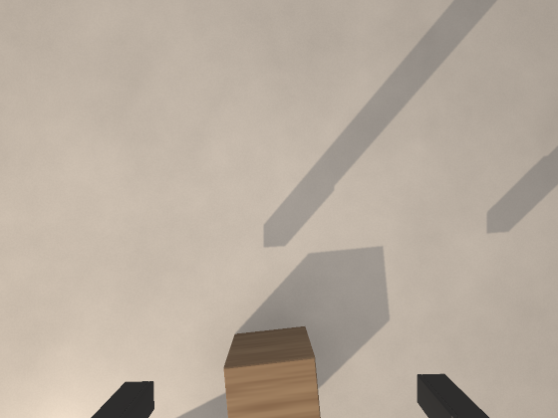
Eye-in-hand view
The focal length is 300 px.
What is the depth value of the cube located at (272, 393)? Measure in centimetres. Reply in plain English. 12.3 cm.
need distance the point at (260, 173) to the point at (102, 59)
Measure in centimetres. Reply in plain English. My estimate is 10.5 cm.
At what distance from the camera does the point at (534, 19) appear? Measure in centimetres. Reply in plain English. Somewhere near 17.4 cm.
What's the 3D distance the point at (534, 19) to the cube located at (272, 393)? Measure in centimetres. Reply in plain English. Somewhere around 24.7 cm.
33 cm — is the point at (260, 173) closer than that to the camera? yes
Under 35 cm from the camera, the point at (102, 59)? yes
